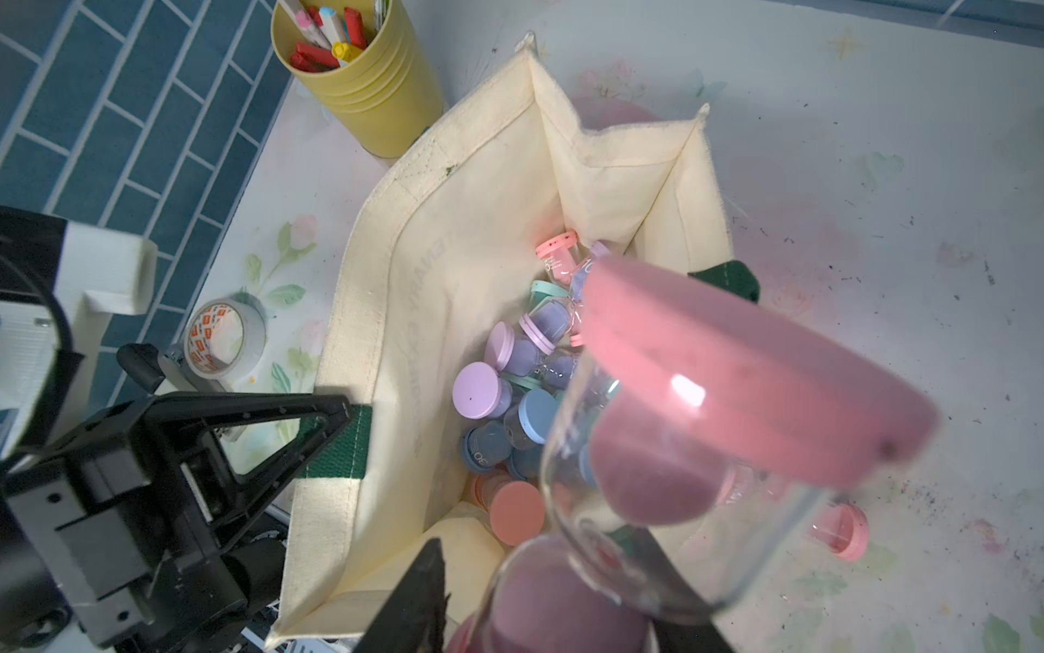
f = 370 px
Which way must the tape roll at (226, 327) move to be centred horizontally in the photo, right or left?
Right
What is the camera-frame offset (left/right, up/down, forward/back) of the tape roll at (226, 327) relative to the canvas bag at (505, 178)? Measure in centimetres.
Left 36.9 centimeters, down 9.2 centimeters and forward 21.5 centimeters
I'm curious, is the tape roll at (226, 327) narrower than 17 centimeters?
Yes
